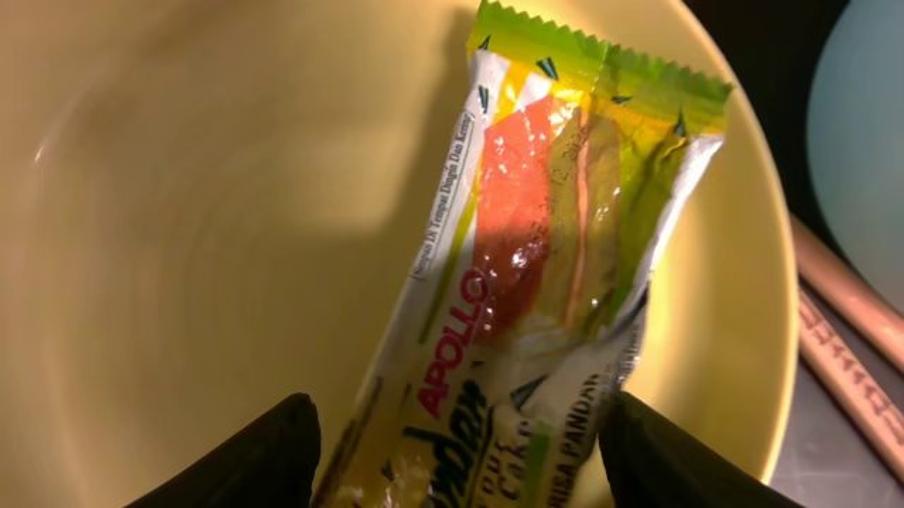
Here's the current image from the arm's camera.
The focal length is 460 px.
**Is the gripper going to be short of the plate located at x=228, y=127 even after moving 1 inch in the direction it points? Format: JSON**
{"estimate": true}

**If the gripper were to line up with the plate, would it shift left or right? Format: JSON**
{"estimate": "left"}

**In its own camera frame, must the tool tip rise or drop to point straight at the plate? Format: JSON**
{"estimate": "up"}

